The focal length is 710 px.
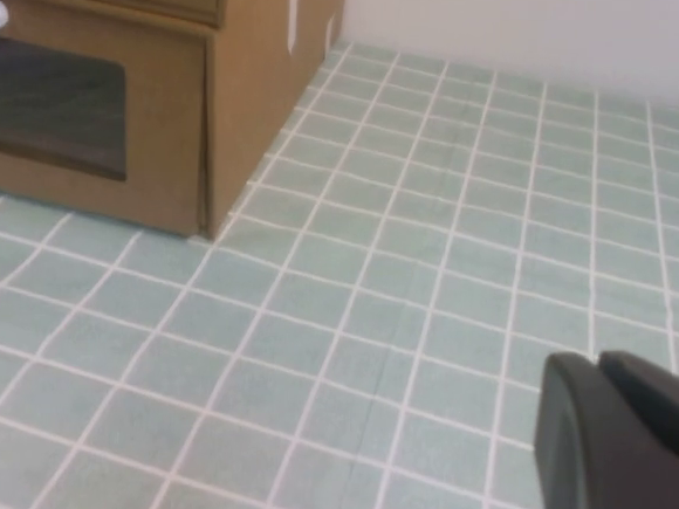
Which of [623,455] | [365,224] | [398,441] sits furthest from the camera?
[365,224]

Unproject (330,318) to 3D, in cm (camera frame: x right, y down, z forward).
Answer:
(-0.6, 4.2, 45.6)

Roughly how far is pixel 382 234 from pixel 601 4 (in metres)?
0.408

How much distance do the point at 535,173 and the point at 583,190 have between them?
43mm

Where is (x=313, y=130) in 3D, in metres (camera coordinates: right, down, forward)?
(-0.024, -0.114, 0.652)

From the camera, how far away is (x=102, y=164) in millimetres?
478

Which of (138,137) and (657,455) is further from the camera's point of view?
(138,137)

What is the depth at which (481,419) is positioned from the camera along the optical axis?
407 mm

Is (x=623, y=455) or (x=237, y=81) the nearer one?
(x=623, y=455)

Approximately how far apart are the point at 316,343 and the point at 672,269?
0.296 m

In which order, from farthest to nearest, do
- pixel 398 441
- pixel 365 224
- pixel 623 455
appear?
pixel 365 224 → pixel 398 441 → pixel 623 455

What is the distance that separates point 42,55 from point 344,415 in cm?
28.9

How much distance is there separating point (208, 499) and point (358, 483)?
7.6cm

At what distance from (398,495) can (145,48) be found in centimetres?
29.1

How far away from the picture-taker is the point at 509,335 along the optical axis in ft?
1.533

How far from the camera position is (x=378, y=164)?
24.40 inches

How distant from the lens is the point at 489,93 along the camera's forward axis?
76.6 cm

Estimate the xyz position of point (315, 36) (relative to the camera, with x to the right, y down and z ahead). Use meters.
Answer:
(-0.024, -0.213, 0.698)

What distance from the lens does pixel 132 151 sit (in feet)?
1.529

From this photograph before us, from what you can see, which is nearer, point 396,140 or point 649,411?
point 649,411

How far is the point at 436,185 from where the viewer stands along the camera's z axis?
604 mm

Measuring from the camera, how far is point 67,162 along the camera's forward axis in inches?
19.02

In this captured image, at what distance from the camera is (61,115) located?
46.4 centimetres
